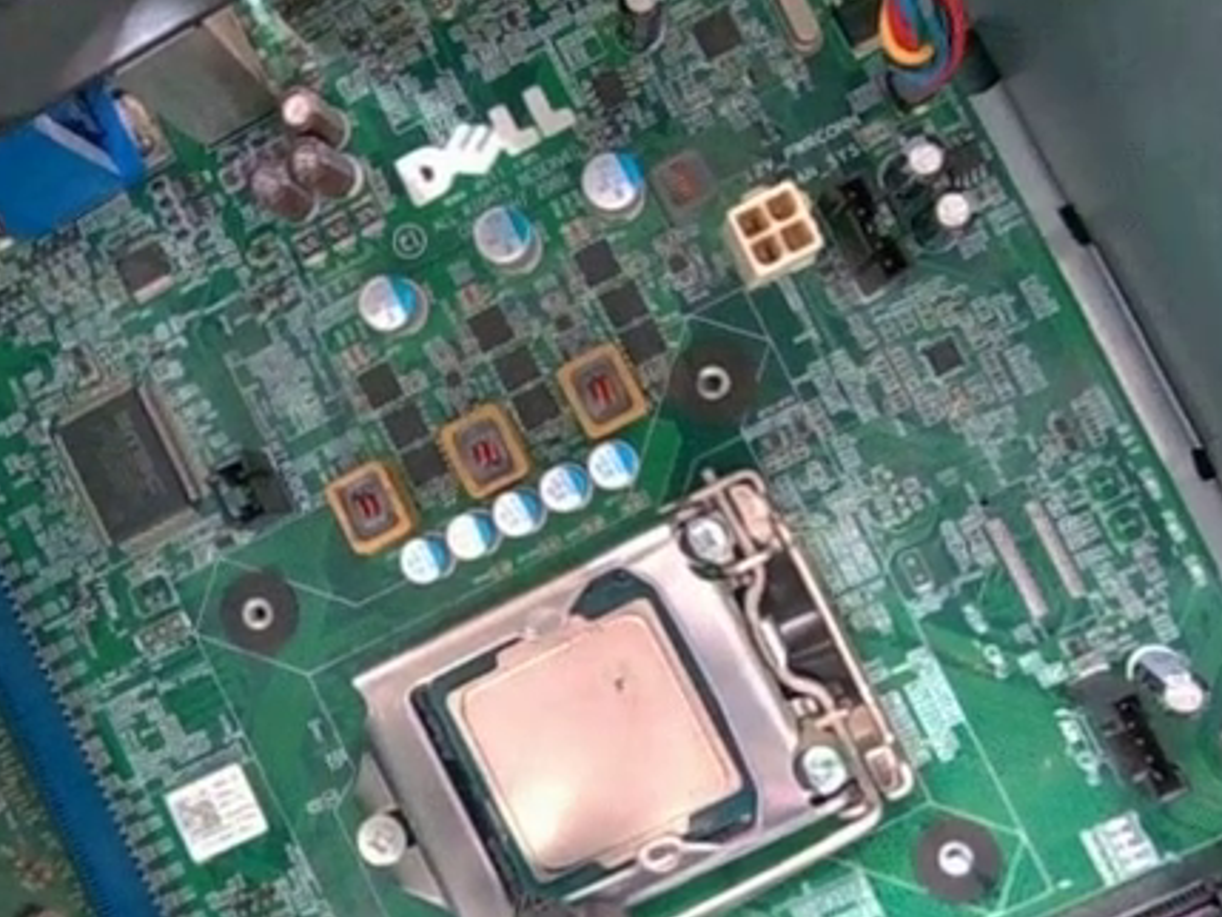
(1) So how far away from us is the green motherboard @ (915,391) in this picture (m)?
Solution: 0.159 m
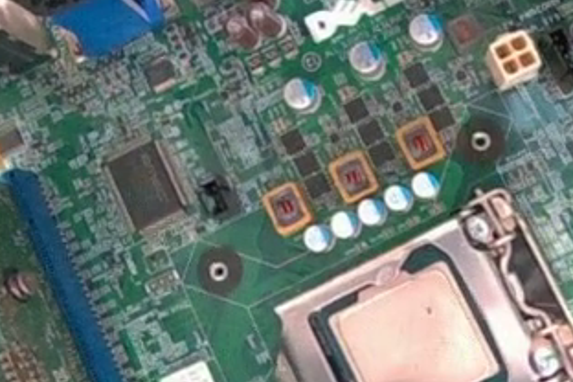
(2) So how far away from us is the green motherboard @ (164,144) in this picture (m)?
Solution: 0.194 m
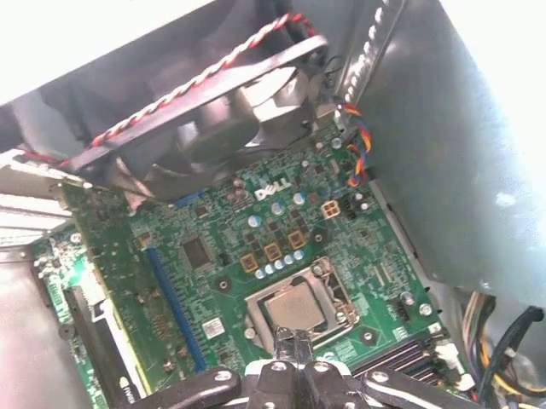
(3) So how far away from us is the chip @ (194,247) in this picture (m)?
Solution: 0.244 m
